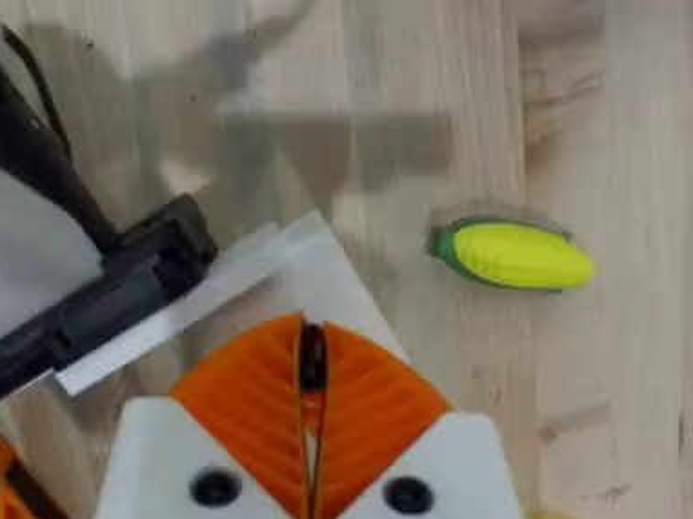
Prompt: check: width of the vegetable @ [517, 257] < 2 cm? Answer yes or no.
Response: No.

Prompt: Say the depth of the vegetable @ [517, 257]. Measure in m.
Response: ~0.354 m.

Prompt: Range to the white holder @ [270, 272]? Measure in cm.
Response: ~18.5 cm.

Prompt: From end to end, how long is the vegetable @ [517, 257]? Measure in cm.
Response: ~9.1 cm.

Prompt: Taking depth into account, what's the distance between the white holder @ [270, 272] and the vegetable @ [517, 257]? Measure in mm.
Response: ~211 mm.

